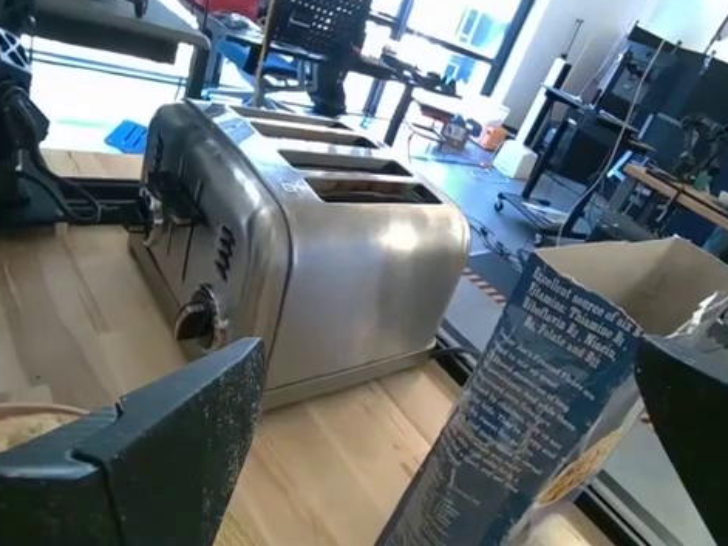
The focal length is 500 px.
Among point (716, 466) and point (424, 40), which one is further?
point (424, 40)

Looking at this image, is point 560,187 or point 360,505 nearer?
point 360,505

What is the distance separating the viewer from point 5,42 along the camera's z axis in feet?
1.495

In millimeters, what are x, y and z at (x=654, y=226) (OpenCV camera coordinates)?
(1786, -285, 2917)

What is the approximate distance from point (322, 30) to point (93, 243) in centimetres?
229.1

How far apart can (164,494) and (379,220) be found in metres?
0.352

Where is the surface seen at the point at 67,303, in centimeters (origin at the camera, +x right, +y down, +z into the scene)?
(-27.2, 2.8, 48.4)

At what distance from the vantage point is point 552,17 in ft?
15.697

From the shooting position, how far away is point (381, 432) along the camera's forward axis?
0.470m

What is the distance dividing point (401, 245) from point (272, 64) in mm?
2667

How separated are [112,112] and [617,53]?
3.162 meters

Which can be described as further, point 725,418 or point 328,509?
point 328,509

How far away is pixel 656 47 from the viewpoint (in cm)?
312.5

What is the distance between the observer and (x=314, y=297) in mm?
394

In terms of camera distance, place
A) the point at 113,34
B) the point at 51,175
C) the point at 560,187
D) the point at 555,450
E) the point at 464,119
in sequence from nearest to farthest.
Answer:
the point at 555,450 → the point at 51,175 → the point at 113,34 → the point at 560,187 → the point at 464,119

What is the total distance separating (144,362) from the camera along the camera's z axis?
45.4 centimetres

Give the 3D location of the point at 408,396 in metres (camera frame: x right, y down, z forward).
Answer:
(0.048, 0.130, 0.523)

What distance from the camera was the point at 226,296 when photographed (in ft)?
1.289

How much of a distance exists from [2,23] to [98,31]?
1.447ft

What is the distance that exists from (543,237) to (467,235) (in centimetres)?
351.2

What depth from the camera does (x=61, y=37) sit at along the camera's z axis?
0.825 metres

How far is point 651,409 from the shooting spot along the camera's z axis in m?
0.096

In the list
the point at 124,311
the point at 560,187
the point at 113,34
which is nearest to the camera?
the point at 124,311
